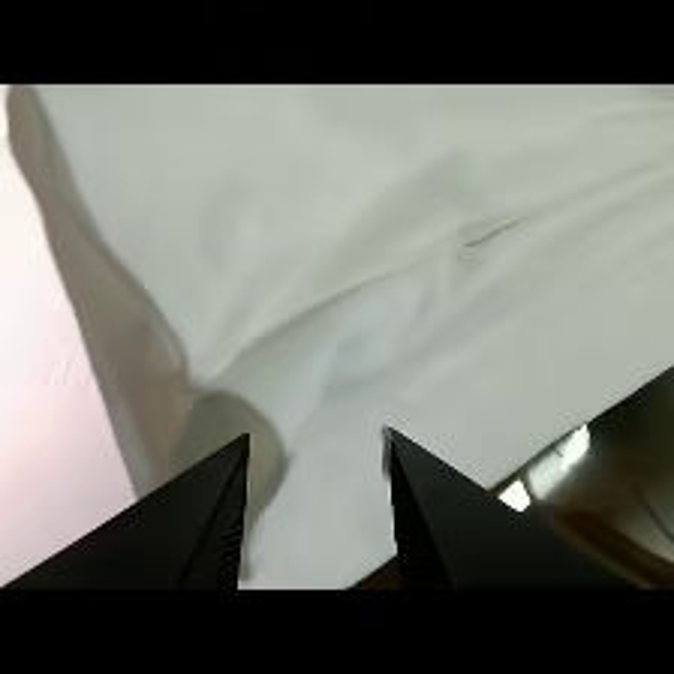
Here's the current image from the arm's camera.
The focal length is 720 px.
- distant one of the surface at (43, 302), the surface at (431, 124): The surface at (431, 124)
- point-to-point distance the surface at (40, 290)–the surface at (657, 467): 17.3 in
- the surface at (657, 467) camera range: 19.9 in
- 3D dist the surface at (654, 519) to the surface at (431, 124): 13.2 in
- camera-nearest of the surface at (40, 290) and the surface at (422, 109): The surface at (40, 290)
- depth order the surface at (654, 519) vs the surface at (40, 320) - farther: The surface at (654, 519)
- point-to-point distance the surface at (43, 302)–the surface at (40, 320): 0.2 in
